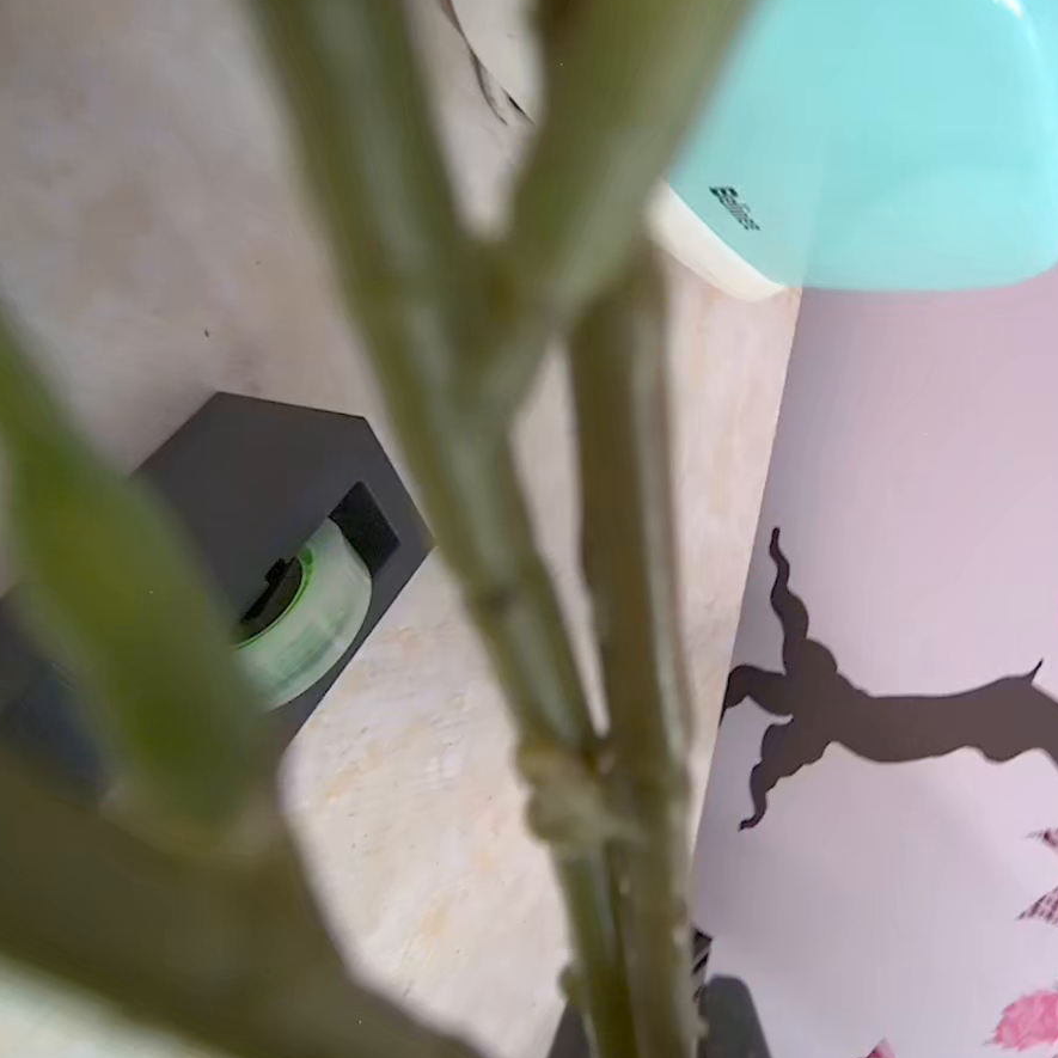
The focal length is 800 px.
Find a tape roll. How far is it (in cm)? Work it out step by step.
Pixel: (300, 625)
Opposite edges: (269, 580), (341, 660)
Span in the image = √((341 - 269)² + (660 - 580)²) = 108 px
Actual span ≈ 2.4 cm
Distance = focal length · actual span / span in the image = 800 · 2.4 / 108 = 17.8 cm
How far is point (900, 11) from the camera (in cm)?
21.8
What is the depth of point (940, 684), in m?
0.658
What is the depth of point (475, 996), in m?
0.401
